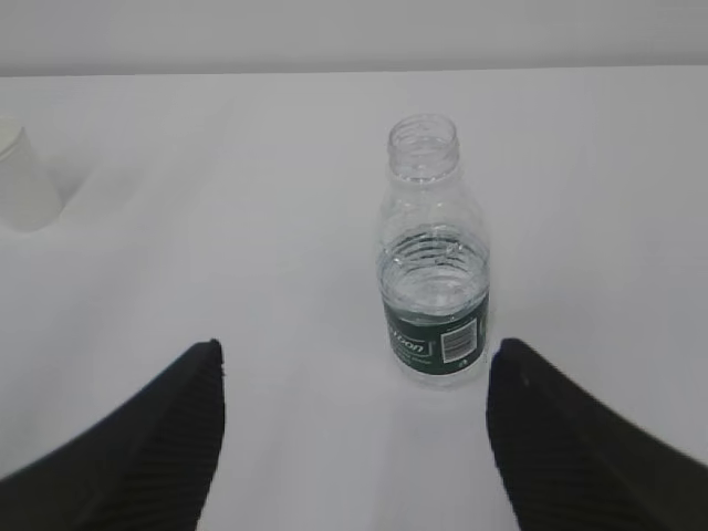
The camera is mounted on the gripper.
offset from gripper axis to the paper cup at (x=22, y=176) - Left by 26 centimeters / down by 6 centimeters.
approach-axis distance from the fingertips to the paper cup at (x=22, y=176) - 34 centimeters.
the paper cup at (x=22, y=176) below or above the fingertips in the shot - Above.
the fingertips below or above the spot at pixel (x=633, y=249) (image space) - Below.
